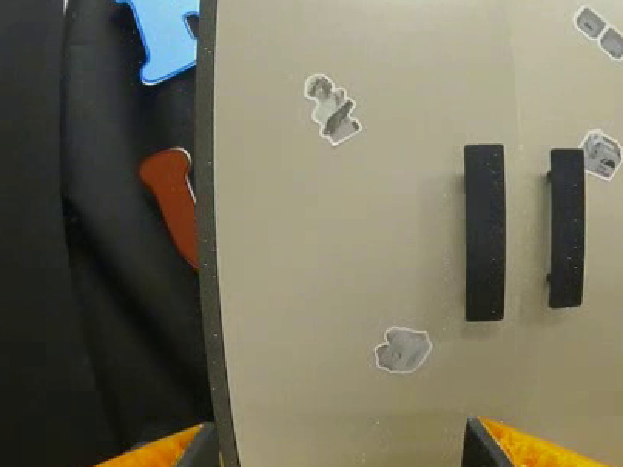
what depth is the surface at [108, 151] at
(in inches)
37.4 in.
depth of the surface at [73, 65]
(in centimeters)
93.3 cm.
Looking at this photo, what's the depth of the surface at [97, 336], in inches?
39.2 in.
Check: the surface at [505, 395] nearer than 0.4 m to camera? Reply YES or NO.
YES.
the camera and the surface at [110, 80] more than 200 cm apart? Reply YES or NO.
NO.
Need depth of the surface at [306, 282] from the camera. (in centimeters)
30.9 cm.
